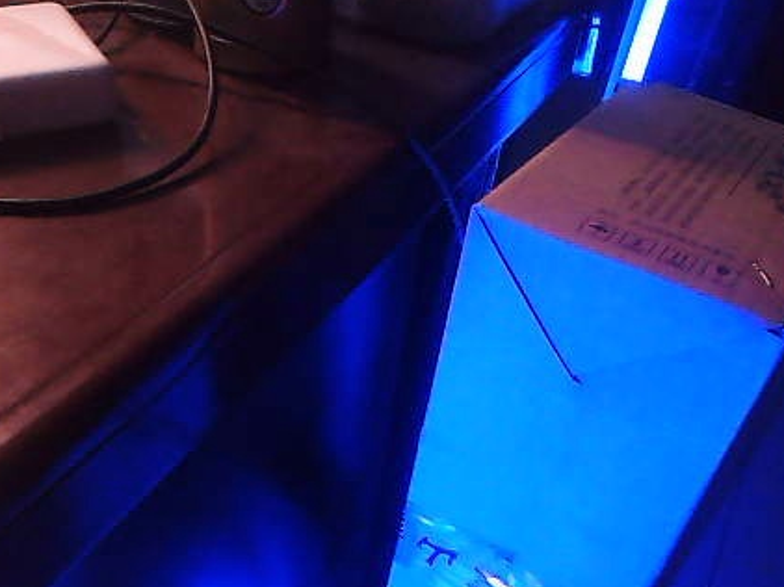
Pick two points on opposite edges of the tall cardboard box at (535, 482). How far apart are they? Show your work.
Physical size ≈ 11.3 cm
Endpoints: (422, 437), (677, 538)
Size in pixels = √((677 − 422)² + (538 − 437)²) = 274 px
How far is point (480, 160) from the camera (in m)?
0.51
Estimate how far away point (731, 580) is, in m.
1.24
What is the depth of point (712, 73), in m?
0.60
